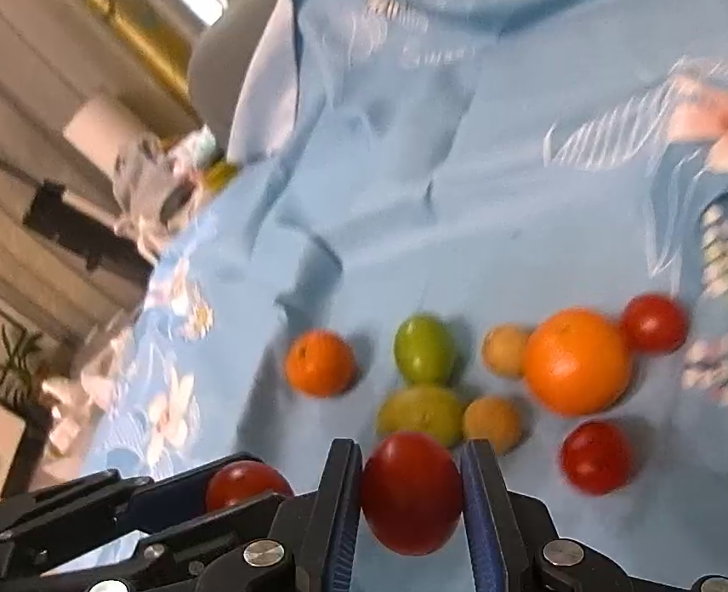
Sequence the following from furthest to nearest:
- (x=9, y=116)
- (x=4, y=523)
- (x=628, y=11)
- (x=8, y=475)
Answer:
(x=8, y=475), (x=9, y=116), (x=628, y=11), (x=4, y=523)

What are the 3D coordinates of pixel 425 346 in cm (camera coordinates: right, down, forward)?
(3.1, 2.5, 26.2)

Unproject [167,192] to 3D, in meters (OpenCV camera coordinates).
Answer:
(-0.316, -0.166, 0.791)

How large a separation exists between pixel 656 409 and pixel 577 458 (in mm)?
42

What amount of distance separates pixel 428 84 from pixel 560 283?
11.52 inches

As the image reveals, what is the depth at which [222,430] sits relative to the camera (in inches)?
14.66

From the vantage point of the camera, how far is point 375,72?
1.841 ft

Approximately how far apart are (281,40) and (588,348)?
0.57 m

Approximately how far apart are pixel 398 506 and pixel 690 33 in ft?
1.28

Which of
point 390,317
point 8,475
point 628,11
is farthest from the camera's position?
point 8,475

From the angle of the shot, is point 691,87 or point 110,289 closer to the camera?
point 691,87

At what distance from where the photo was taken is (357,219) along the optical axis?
37.9 centimetres

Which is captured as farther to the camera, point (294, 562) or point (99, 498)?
point (99, 498)

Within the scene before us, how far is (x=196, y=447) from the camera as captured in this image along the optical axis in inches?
15.01

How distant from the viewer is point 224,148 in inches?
30.95

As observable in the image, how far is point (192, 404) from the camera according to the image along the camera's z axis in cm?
41.9

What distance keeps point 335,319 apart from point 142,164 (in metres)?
0.61

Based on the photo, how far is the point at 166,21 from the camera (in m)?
0.99

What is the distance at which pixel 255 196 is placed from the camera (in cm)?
56.0

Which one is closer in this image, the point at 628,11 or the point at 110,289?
the point at 628,11

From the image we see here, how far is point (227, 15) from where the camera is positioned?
693 mm

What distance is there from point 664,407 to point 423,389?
0.11 meters

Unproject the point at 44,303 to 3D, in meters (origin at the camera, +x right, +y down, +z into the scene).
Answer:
(-1.456, 0.017, 2.066)
